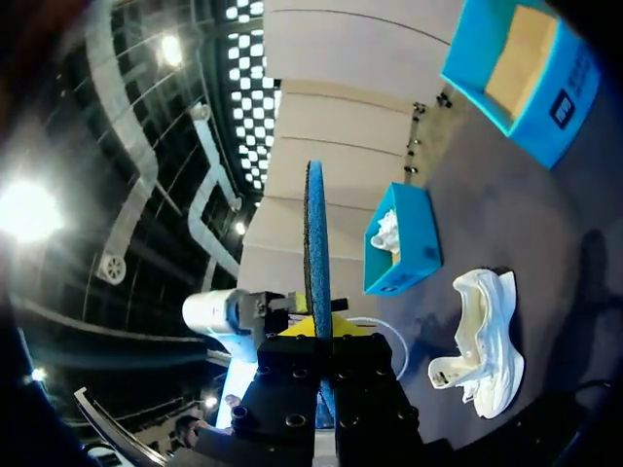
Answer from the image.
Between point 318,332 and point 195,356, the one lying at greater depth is point 195,356.
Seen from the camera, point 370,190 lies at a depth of 2.53 m.
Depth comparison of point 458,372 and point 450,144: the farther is point 450,144.
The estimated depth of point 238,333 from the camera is 0.34 m.
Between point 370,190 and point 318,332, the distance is 2.59 m.
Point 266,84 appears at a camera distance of 3.98 m.
